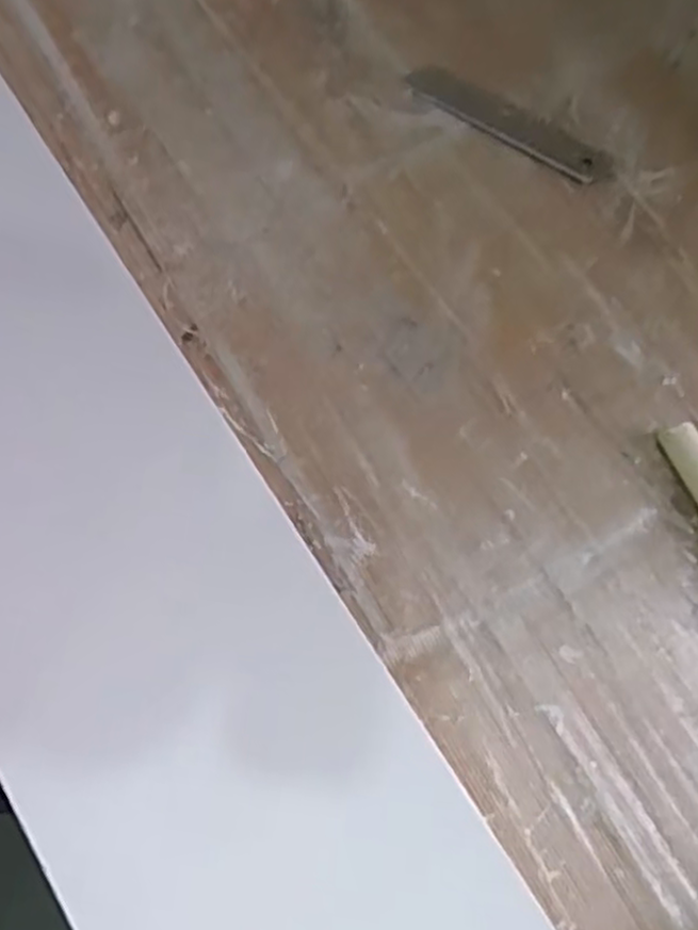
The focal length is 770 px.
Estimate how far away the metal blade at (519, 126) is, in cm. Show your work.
Endpoints: (409, 74), (606, 176)
Actual size ≈ 9.8 cm
Size in the image = sqrt((606 - 409)^2 + (176 - 74)^2) = 222 px
Distance from the camera = focal length * actual size / size in the image = 770 * 9.8 / 222 = 34.0 cm
